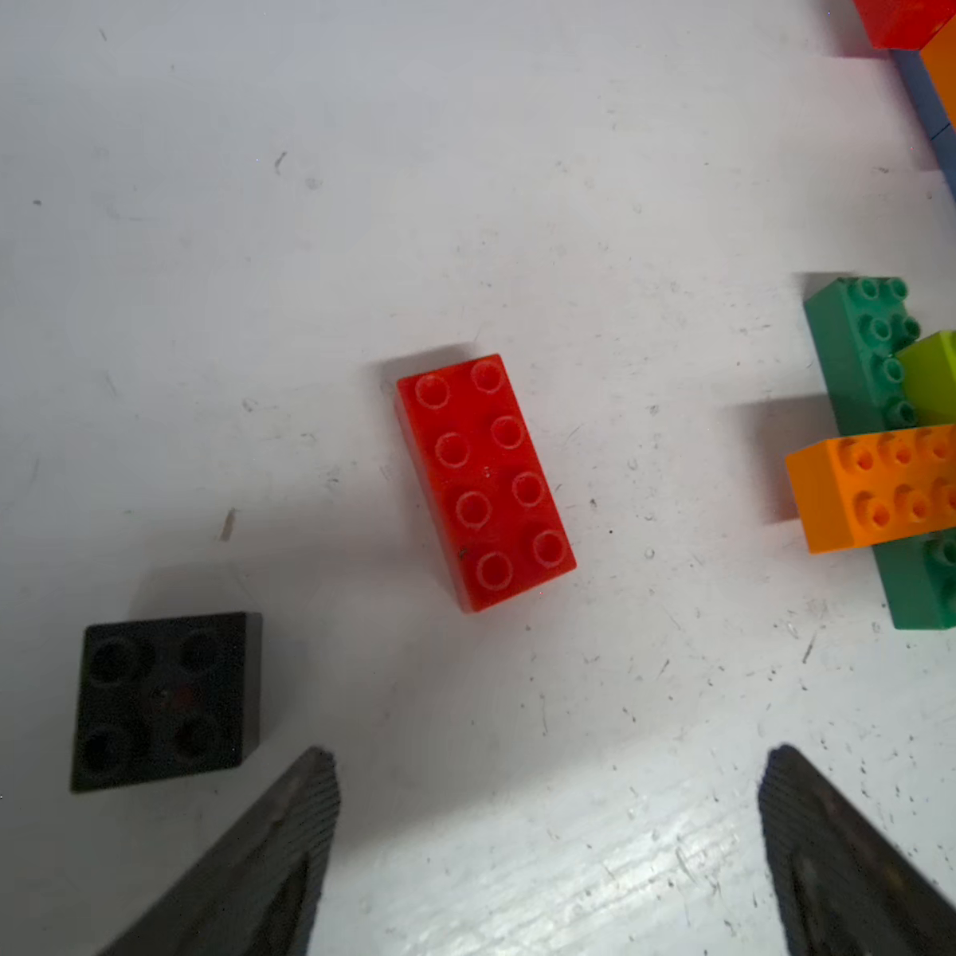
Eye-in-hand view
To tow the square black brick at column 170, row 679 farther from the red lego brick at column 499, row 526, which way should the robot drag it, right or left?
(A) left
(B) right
(A) left

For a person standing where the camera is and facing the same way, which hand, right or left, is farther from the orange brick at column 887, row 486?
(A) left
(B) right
(A) left

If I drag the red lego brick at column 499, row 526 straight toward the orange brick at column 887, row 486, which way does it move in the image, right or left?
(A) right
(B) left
(A) right

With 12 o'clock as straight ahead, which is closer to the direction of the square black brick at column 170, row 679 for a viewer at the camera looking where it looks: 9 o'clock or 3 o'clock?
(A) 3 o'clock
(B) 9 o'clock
(B) 9 o'clock

